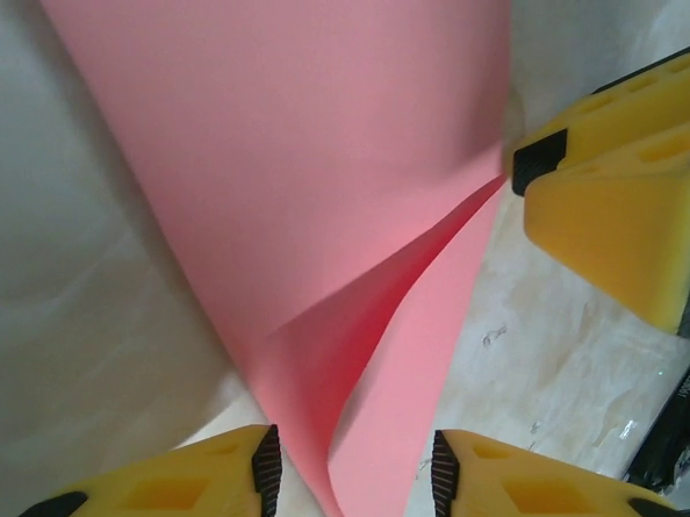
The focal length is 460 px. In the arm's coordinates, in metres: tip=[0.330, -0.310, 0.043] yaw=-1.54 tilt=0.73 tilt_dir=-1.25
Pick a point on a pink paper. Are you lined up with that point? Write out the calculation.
Pink paper: at (310, 142)
Where the gripper would land if lowered straight down: (287, 399)
Offset right in the image ≈ 0.007 m
Offset up in the image ≈ 0.062 m
Image right, in the arm's axes = (cos(yaw), sin(yaw)) = (cos(-1.54), sin(-1.54)) = (0.031, -1.000)
Image up, in the arm's axes = (-sin(yaw), cos(yaw)) = (1.000, 0.031)
Move = offset right × image right + offset up × image up = 0.007 × (0.031, -1.000) + 0.062 × (1.000, 0.031) = (0.062, -0.005) m
Target = tip + move = (0.330, -0.310) + (0.062, -0.005) = (0.392, -0.315) m
Distance to move = √(0.062² + (-0.005)²) = 0.062 m
Lined up (within 0.02 m)? 0.062 ≥ 0.02, so no
